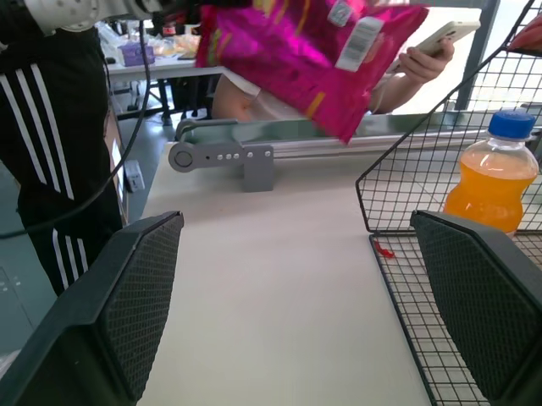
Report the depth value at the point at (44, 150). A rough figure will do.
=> Around 68cm
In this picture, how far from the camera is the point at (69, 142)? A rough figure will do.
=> Around 69cm
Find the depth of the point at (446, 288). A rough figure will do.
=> Around 8cm
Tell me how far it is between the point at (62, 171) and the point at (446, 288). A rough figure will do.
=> Around 81cm
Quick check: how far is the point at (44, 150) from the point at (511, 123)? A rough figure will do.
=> Around 78cm
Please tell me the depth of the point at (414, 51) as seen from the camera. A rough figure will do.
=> Around 65cm
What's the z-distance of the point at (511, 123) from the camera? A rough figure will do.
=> Around 25cm
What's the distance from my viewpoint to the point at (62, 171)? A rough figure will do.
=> Around 72cm
